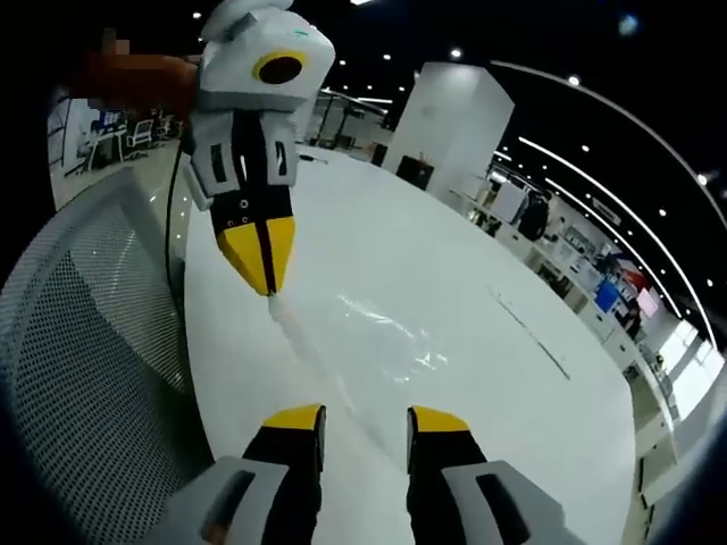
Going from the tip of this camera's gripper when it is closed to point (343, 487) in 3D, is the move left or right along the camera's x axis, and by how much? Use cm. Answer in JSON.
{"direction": "left", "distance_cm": 2.7}

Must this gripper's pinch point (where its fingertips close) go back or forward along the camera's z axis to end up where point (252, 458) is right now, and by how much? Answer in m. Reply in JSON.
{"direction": "back", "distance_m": 0.068}

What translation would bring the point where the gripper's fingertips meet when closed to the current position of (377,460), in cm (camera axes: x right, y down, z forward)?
(0.1, 9.2, 4.3)

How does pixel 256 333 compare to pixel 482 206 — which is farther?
pixel 482 206

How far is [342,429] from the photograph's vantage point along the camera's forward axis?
0.610ft

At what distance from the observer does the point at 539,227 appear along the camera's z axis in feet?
6.309

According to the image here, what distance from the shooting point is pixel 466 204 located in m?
2.767

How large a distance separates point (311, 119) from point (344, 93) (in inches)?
42.50

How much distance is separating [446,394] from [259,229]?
0.848 ft

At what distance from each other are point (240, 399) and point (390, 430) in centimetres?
13.9

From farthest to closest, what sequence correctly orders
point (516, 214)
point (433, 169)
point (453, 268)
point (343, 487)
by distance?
point (433, 169) > point (516, 214) > point (453, 268) > point (343, 487)

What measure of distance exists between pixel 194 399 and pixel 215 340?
67 millimetres

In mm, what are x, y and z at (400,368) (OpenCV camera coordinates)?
(42, 90, 265)

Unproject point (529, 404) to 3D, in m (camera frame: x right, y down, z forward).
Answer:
(0.259, 0.178, 0.277)

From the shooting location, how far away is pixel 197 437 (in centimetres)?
13.1

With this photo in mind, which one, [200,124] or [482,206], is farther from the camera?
[482,206]

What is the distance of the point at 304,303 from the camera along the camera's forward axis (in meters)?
0.294

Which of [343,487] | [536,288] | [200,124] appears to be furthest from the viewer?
[536,288]

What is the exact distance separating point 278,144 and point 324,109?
6001mm

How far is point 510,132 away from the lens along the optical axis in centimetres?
342.2

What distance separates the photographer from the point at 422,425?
83mm

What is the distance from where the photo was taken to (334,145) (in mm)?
4750

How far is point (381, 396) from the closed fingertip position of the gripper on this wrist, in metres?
0.113

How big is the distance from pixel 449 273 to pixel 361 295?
0.277m

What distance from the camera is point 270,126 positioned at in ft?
0.425

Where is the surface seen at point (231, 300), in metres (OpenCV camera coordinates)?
(-0.156, 0.011, 0.252)
